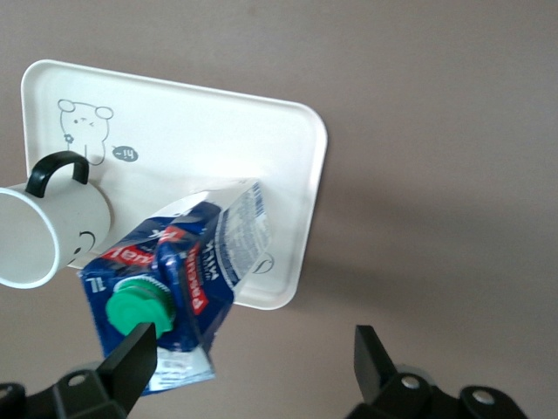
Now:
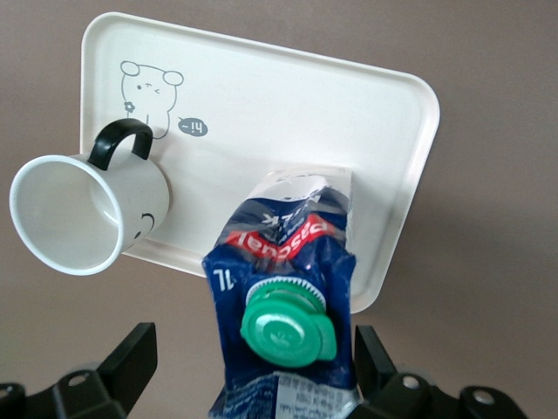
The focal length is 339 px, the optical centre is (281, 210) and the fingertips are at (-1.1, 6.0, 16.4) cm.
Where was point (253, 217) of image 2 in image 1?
[142, 234]
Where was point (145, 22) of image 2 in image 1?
[74, 67]
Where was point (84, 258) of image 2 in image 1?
[30, 274]
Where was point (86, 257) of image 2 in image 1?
[32, 273]
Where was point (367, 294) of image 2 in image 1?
[289, 290]
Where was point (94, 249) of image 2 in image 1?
[39, 265]
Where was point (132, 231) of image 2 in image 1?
[70, 248]
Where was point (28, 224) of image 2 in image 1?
out of view
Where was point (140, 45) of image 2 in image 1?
[73, 86]
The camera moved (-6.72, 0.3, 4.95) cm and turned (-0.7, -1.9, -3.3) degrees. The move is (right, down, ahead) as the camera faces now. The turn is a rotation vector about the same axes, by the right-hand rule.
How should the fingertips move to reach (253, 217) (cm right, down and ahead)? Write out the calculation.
Same point in image 1: (142, 234)
Lens distortion: small
Corrected for the turn = (142, 234) rotated by (0.7, 1.9, 3.3) degrees = (154, 222)
Shift in x = 154 - 253 = -99 px
Pixels from centre = 154 - 281 = -127 px
Depth = (focal length * move right - pixels from centre * move ahead) / shift = (339 * (-6.72) - (-127) * 4.95) / (-99) = (-2278.08 - (-628.65)) / (-99) = -1649.43 / (-99) = 16.7 cm
Right of the camera = (x - centre x) * depth / focal length = (253 - 281) * 16.7 / 339 = -1.4 cm
Down from the camera = (y - centre y) * depth / focal length = (217 - 210) * 16.7 / 339 = 0.3 cm
From the fingertips = (right, down, depth) - fingertips = (-1.4, 0.3, 16.7) - (-1.1, 6.0, 16.4) = (-0.3, -5.7, 0.3) cm
Between the fingers? no
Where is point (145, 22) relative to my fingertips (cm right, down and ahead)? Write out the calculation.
Same point in image 1: (74, 67)
Lens distortion: small
Corrected for the turn = (74, 67) rotated by (0.7, 1.9, 3.3) degrees = (97, 54)
Shift in x = 97 - 145 = -48 px
Pixels from centre = 97 - 281 = -184 px
Depth = (focal length * move right - pixels from centre * move ahead) / shift = (339 * (-6.72) - (-184) * 4.95) / (-48) = (-2278.08 - (-910.8)) / (-48) = -1367.28 / (-48) = 28.5 cm
Right of the camera: about -11.6 cm
Down from the camera: about -16.1 cm
From the fingertips = (right, down, depth) - fingertips = (-11.6, -16.1, 28.5) - (-1.1, 6.0, 16.4) = (-10.5, -22.1, 12.1) cm
Between the fingers? no
